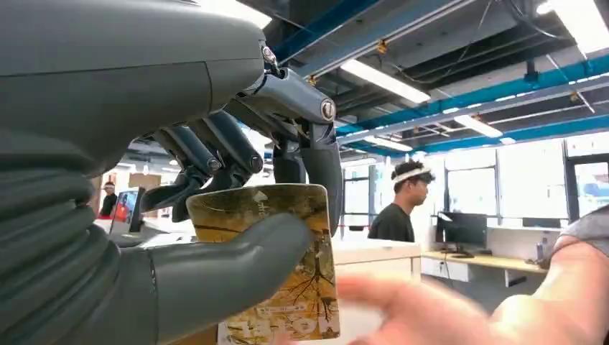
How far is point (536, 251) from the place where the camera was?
6.281 ft

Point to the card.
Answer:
[301, 286]

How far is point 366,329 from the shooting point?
1.063 ft

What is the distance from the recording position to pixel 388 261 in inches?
13.75
